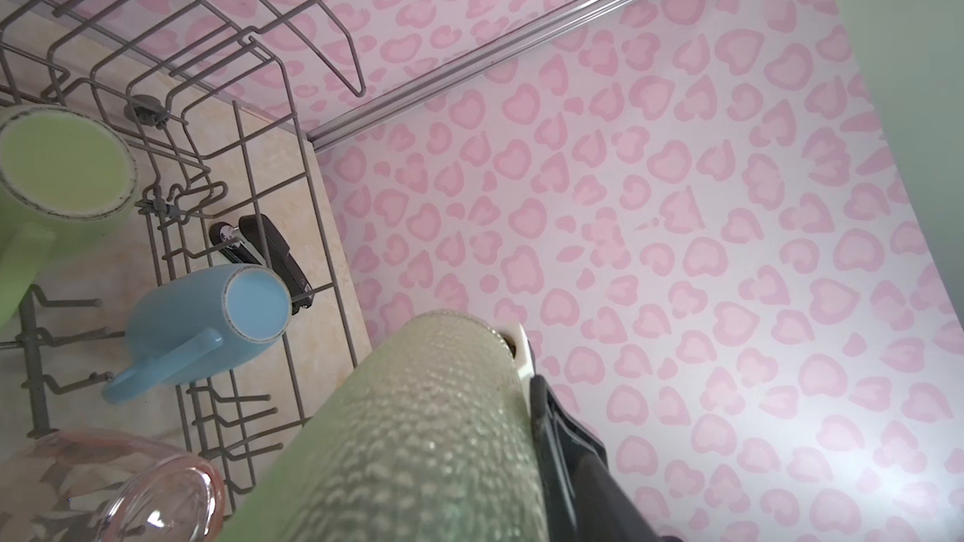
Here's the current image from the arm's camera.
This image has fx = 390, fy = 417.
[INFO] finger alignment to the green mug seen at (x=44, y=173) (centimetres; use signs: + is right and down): [-21.1, -3.6]
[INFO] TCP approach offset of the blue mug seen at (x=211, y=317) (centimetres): 16.6
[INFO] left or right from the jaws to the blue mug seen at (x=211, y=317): left
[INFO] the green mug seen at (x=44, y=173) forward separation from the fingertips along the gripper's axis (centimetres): 13.3
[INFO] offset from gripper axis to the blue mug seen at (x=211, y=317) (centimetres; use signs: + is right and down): [-17.8, 7.0]
